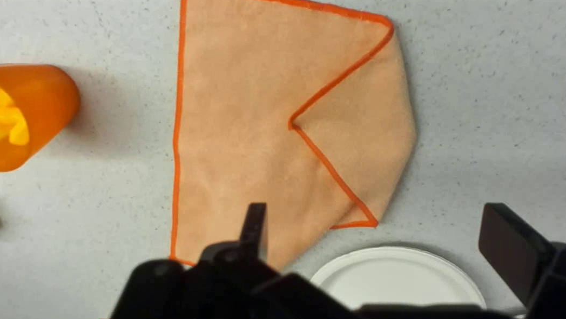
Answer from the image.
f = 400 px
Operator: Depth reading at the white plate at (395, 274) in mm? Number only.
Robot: 379
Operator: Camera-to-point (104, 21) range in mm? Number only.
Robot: 328
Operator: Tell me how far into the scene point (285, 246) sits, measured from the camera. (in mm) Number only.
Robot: 373
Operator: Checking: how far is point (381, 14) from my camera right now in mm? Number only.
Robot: 291
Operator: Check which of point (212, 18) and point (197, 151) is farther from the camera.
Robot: point (197, 151)
